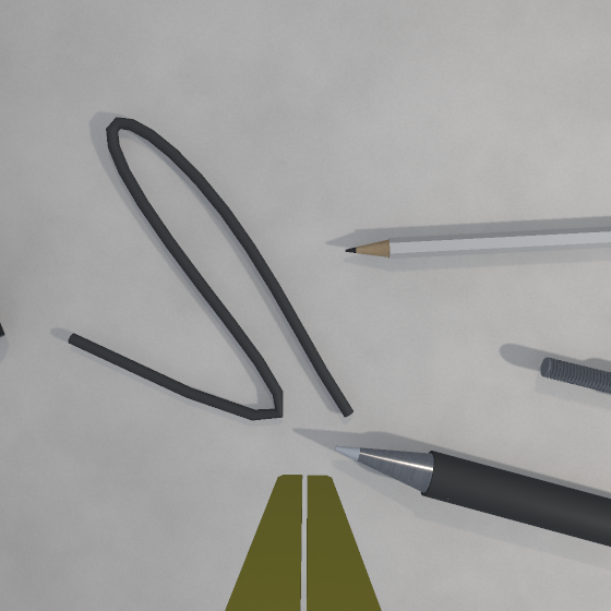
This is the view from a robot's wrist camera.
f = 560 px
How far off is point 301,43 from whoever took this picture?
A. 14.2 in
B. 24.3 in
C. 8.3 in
C
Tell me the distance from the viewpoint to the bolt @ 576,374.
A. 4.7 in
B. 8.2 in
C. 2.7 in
B
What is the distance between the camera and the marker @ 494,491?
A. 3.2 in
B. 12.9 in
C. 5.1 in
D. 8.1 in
D
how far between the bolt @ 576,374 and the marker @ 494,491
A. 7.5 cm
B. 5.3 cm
B
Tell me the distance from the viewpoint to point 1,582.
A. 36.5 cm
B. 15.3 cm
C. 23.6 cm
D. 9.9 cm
C
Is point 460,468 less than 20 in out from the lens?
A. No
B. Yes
B
